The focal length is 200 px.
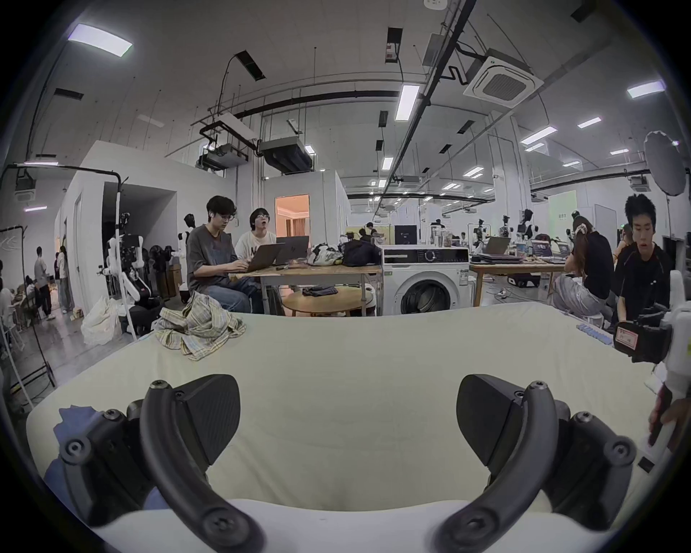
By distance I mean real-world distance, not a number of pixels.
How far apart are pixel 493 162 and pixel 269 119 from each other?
7.067 meters

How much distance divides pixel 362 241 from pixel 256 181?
5.542 metres

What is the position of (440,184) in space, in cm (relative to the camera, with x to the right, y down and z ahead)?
(367.4, -362.1, 691.5)

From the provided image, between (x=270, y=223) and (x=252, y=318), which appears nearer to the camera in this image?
(x=252, y=318)

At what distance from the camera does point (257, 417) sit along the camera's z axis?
0.317 meters

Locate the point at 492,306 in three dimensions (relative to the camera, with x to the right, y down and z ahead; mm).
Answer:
(752, 152, 870)

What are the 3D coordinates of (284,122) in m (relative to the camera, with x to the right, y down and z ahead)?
(-1.854, -4.711, 4.918)

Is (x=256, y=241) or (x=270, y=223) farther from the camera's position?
(x=270, y=223)

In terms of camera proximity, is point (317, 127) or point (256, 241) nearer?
point (256, 241)

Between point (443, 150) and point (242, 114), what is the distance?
23.356 ft

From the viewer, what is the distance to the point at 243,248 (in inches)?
70.32

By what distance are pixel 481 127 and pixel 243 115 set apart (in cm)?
699.6

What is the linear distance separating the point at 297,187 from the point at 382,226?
3175 millimetres

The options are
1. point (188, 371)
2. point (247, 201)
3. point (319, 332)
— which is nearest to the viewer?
point (188, 371)

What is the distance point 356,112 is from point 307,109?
147.5 centimetres

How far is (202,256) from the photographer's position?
1.282 m

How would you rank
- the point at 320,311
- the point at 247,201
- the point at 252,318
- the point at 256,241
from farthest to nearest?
the point at 247,201 > the point at 256,241 > the point at 320,311 > the point at 252,318

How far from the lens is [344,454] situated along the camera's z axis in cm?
24.8

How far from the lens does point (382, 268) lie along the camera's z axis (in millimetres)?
1234

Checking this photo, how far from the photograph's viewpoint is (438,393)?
14.73 inches

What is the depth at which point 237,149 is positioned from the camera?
422.8 cm

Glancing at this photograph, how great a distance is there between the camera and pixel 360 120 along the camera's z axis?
535.3cm

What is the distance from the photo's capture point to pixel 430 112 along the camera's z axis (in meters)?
4.644
